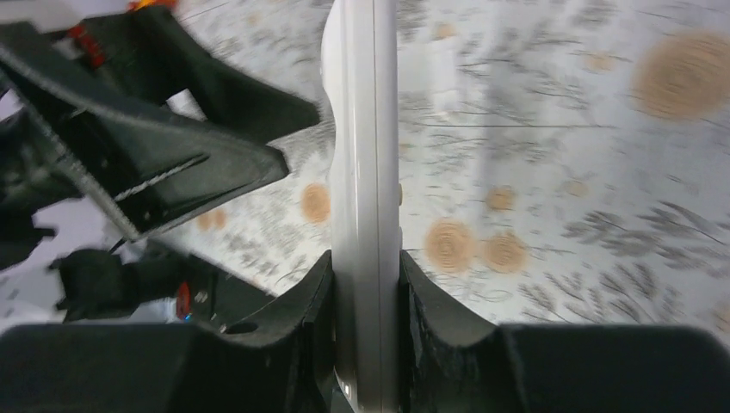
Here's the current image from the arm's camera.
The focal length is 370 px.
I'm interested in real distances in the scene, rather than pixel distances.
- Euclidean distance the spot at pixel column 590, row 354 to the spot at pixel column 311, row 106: 22.2 cm
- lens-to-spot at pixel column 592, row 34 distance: 22.2 cm
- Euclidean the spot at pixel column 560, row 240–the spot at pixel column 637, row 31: 12.8 cm
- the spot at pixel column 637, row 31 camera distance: 20.9 cm
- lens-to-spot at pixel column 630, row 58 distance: 21.2 cm
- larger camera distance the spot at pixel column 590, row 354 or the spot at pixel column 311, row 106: The spot at pixel column 311, row 106
